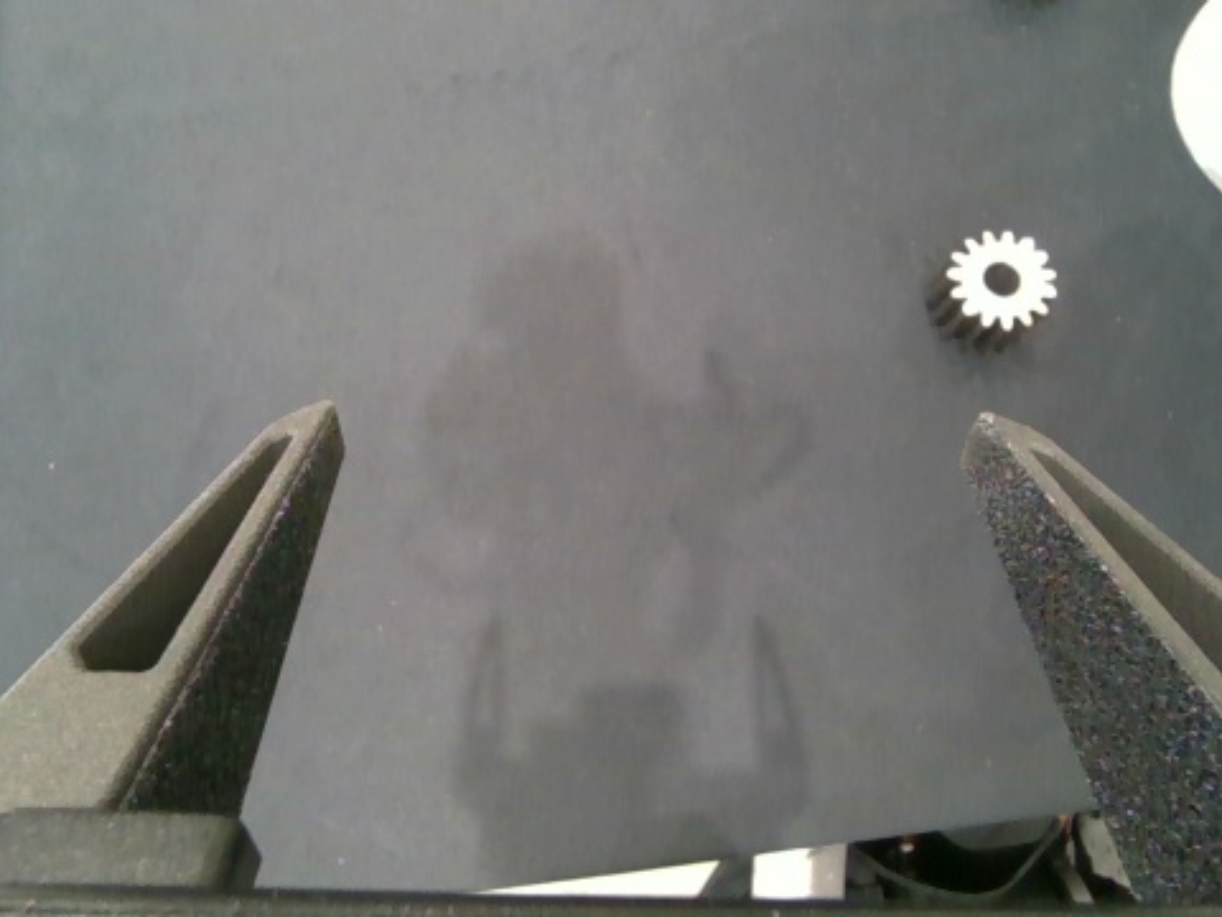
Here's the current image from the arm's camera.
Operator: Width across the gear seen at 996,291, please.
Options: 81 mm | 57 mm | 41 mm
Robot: 41 mm
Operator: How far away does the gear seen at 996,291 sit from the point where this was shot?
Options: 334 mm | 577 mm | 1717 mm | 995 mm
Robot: 334 mm
